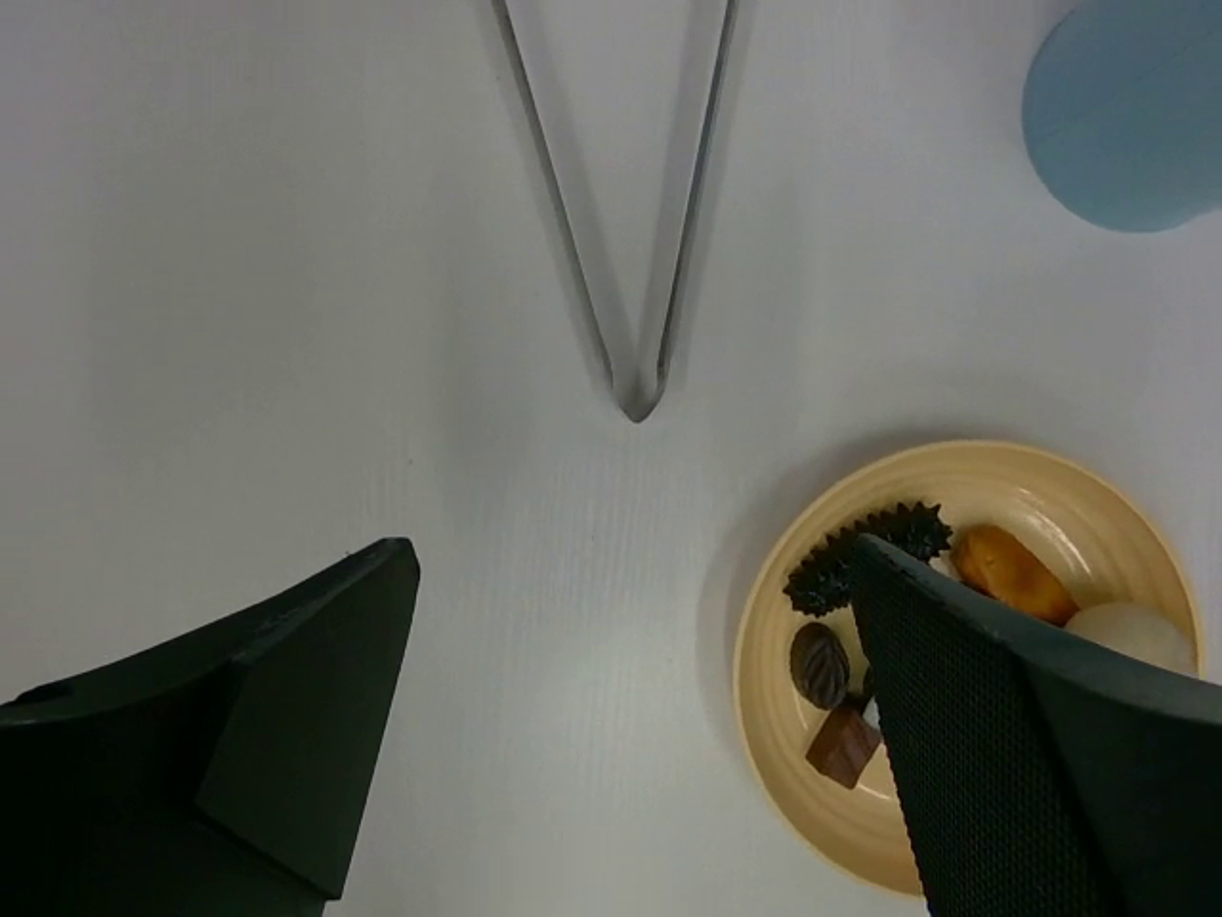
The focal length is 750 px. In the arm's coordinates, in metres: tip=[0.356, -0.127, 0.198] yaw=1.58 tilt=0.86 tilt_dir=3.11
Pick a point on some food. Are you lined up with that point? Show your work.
Food: at (990, 558)
Where the gripper would land if lowered straight down: (616, 499)
Gap right in the picture ≈ 0.158 m
Gap up in the picture ≈ -0.025 m
Picture right, in the arm's axes = (cos(yaw), sin(yaw)) = (cos(1.58), sin(1.58)) = (-0.009, 1.000)
Picture up, in the arm's axes = (-sin(yaw), cos(yaw)) = (-1.000, -0.009)
Move = gap right × picture right + gap up × picture up = 0.158 × (-0.009, 1.000) + (-0.025) × (-1.000, -0.009) = (0.024, 0.158) m
Target = tip + move = (0.356, -0.127) + (0.024, 0.158) = (0.380, 0.031) m
Distance to move = √(0.024² + 0.158²) = 0.160 m
Lined up (within 0.02 m)? 0.160 ≥ 0.02, so no
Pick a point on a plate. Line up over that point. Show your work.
Plate: at (1062, 511)
Where the gripper would land if lowered straight down: (616, 499)
Gap right in the picture ≈ 0.194 m
Gap up in the picture ≈ -0.007 m
Picture right, in the arm's axes = (cos(yaw), sin(yaw)) = (cos(1.58), sin(1.58)) = (-0.009, 1.000)
Picture up, in the arm's axes = (-sin(yaw), cos(yaw)) = (-1.000, -0.009)
Move = gap right × picture right + gap up × picture up = 0.194 × (-0.009, 1.000) + (-0.007) × (-1.000, -0.009) = (0.005, 0.194) m
Target = tip + move = (0.356, -0.127) + (0.005, 0.194) = (0.361, 0.067) m
Distance to move = √(0.005² + 0.194²) = 0.194 m
Lined up to begin with (within 0.02 m)? 0.194 ≥ 0.02, so no
